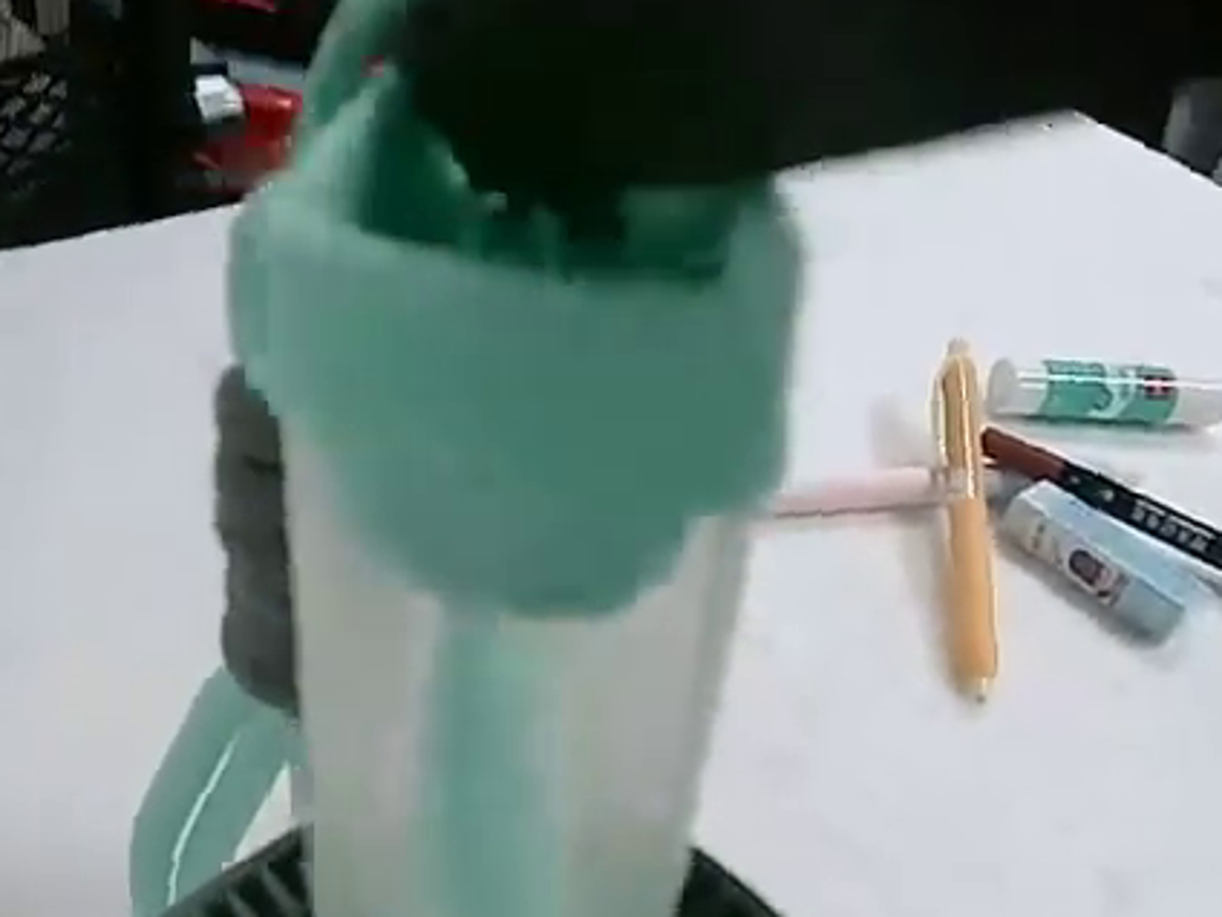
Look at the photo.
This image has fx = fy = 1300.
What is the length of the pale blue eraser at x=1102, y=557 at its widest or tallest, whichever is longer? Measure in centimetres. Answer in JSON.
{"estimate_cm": 5.4}
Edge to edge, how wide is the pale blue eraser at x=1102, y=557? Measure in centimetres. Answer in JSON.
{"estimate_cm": 2.2}
